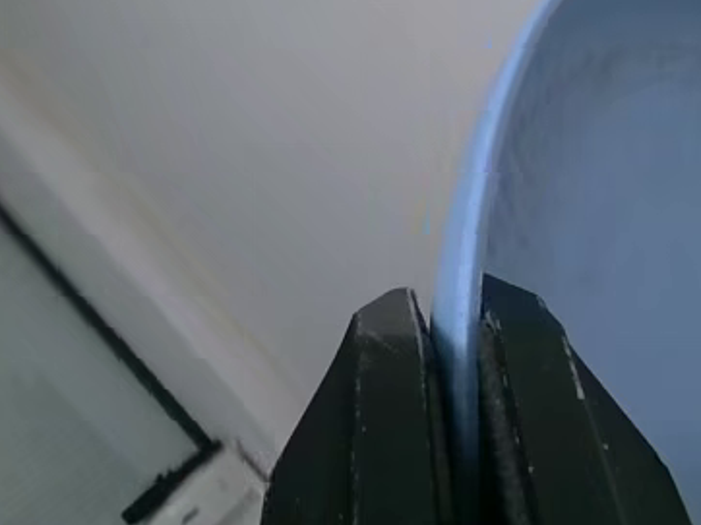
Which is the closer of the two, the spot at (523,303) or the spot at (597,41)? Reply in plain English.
Pretty sure it's the spot at (523,303).
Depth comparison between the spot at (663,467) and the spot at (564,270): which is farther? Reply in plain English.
The spot at (564,270) is the farther one.
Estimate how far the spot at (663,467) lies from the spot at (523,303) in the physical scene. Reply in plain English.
Approximately 2.2 centimetres.
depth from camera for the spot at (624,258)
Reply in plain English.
Close to 13.9 centimetres.
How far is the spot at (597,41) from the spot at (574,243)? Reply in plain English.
Around 3.5 centimetres.
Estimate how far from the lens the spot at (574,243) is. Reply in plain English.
Estimated at 13.2 centimetres.
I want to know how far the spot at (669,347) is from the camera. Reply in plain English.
The spot at (669,347) sits about 14.2 centimetres away.
